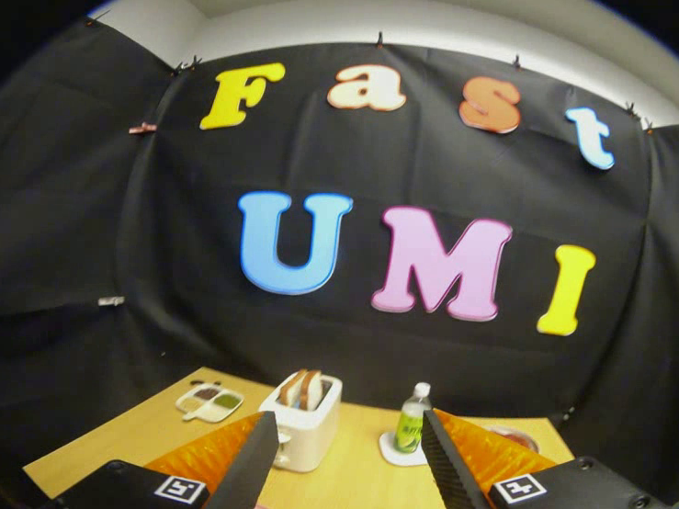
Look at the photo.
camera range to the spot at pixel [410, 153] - 76.8 cm
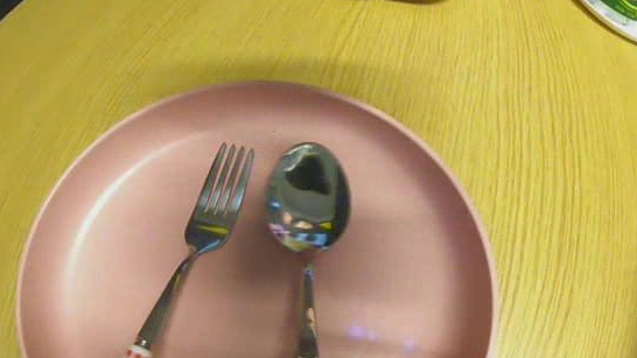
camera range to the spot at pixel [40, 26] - 29.4 cm
